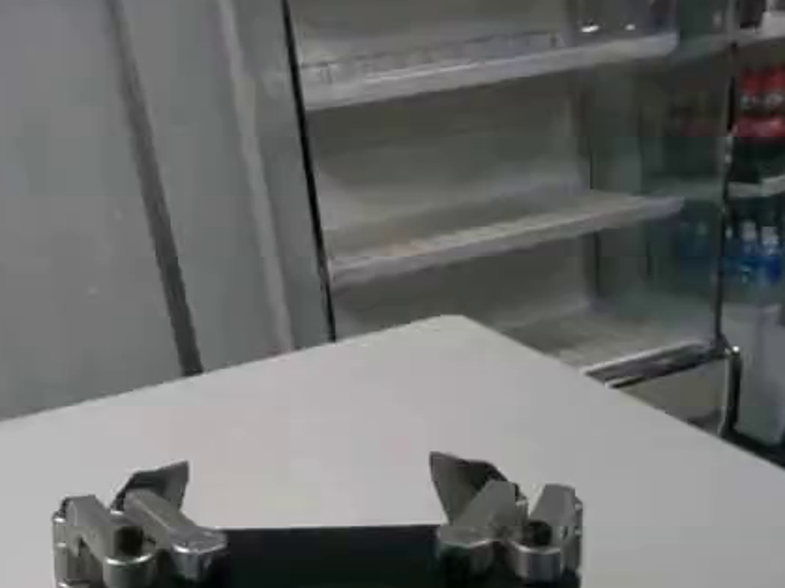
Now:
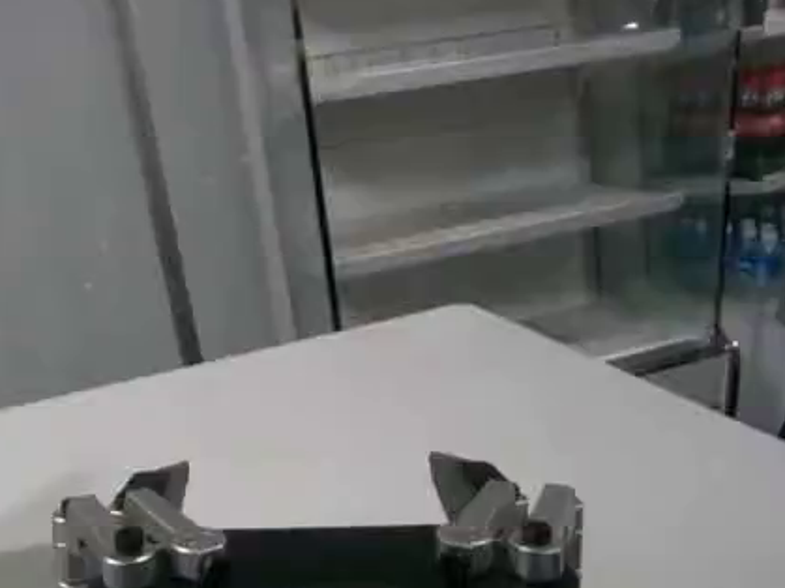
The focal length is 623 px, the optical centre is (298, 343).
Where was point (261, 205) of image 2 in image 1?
[258, 212]
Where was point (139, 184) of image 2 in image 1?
[137, 193]
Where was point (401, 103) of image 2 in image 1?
[398, 110]
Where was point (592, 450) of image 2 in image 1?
[578, 469]
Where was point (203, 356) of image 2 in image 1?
[203, 367]
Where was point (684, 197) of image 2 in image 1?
[684, 201]
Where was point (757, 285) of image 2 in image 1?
[758, 289]
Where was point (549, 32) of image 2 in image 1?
[546, 37]
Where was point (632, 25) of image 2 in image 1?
[630, 27]
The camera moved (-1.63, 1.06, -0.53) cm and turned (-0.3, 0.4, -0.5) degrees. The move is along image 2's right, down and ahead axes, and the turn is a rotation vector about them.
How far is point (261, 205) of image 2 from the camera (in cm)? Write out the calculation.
In image 1: (258, 212)
Lens distortion: small
With the camera's turn undone = (258, 212) rotated by (0.3, -0.4, 0.5) degrees = (255, 208)
Disparity in x = 255 - 261 = -6 px, too small to triangulate
Depth by eye ≈ 176.6 cm
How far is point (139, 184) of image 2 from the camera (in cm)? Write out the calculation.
In image 1: (137, 193)
Lens distortion: small
With the camera's turn undone = (137, 193) rotated by (0.3, -0.4, 0.5) degrees = (133, 188)
Disparity in x = 133 - 139 = -6 px, too small to triangulate
Depth by eye ≈ 180.1 cm
